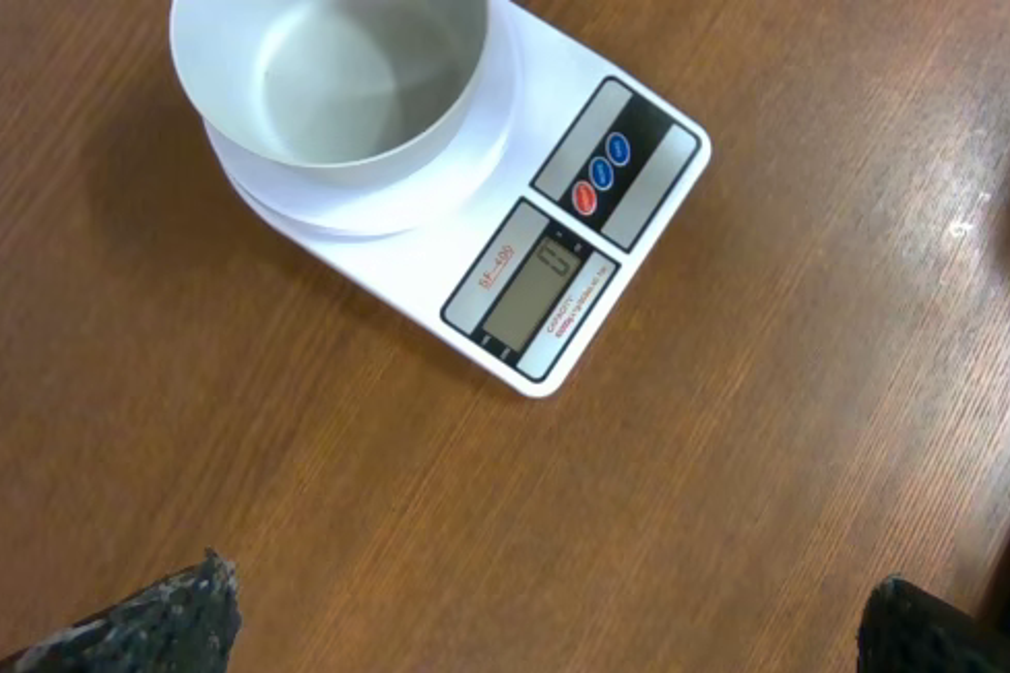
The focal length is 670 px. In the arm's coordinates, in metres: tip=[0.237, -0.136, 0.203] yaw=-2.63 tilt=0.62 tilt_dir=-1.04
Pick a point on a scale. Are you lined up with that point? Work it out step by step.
Scale: at (527, 217)
Going straight down, the gripper lands at: (564, 524)
Gap right in the image: about -0.018 m
Gap up in the image: about 0.138 m
Image right, in the arm's axes = (cos(yaw), sin(yaw)) = (cos(-2.63), sin(-2.63)) = (-0.872, -0.490)
Image up, in the arm's axes = (-sin(yaw), cos(yaw)) = (0.490, -0.872)
Move = gap right * image right + gap up * image up = -0.018 * (-0.872, -0.490) + 0.138 * (0.490, -0.872) = (0.083, -0.112) m
New position = tip + move = (0.237, -0.136) + (0.083, -0.112) = (0.320, -0.248) m
Length of the move = sqrt(0.083^2 + (-0.112)^2) = 0.139 m
Lined up (within 0.02 m)? 0.139 >= 0.02, so no
